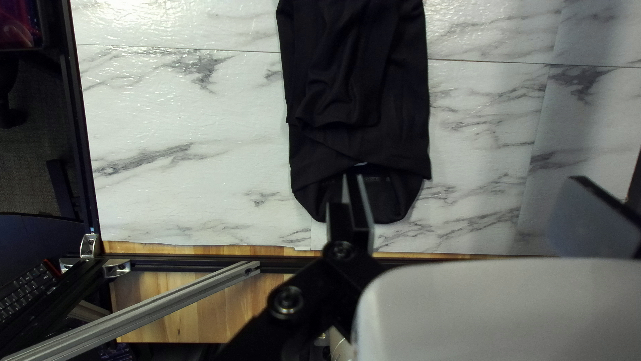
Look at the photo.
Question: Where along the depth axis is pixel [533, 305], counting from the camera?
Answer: 6.9 cm or so.

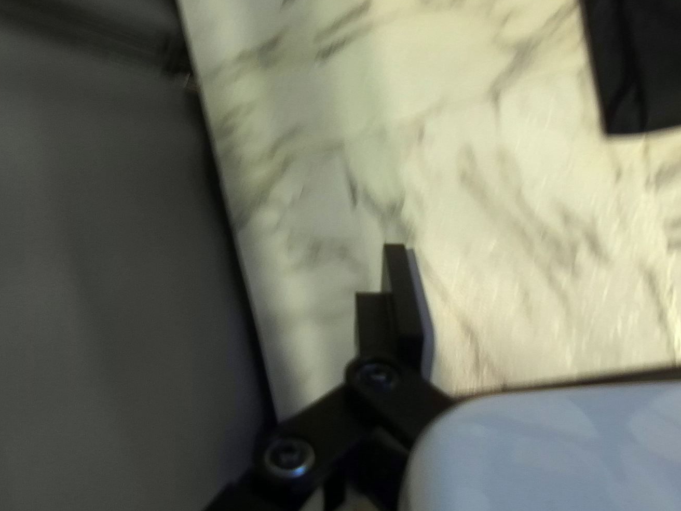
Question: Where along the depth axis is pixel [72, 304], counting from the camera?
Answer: 46.8 cm or so.

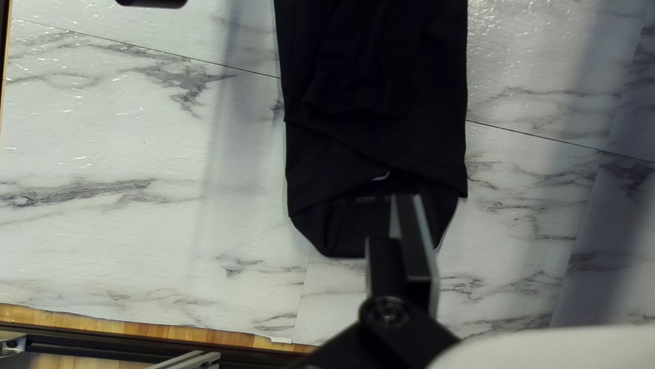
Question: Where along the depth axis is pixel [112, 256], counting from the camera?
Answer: 54.3 cm or so.

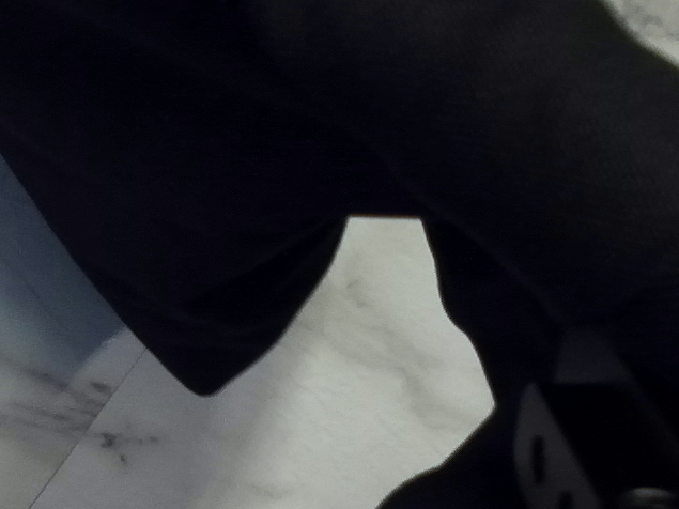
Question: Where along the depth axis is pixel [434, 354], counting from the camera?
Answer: 45.7 cm or so.

